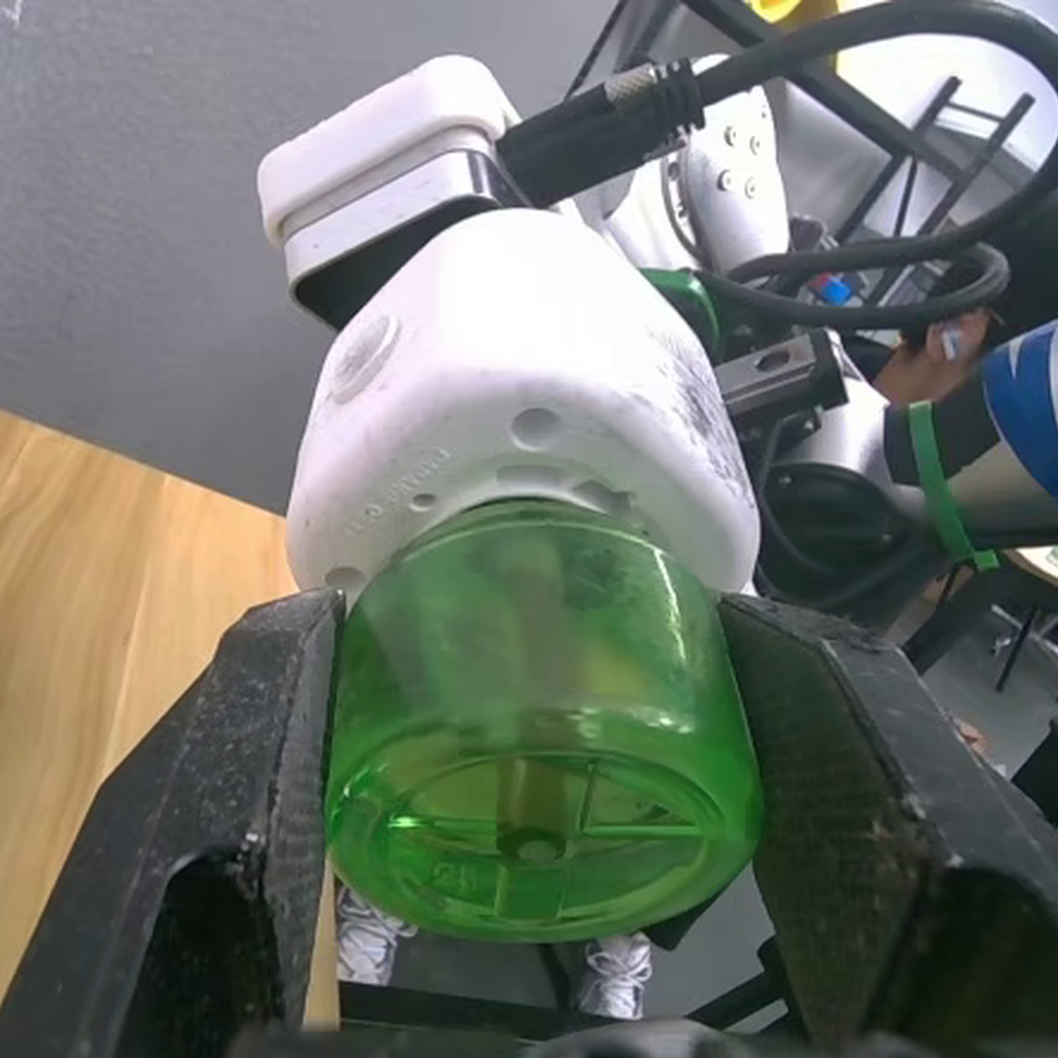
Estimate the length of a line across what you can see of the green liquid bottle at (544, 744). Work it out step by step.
Real span ~ 4.5 cm
Opposite edges: (544, 500), (544, 939)
Apparent span = 939 - 500 = 439 px
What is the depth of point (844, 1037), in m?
0.07
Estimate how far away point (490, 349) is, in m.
0.10
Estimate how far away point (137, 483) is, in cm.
42.1
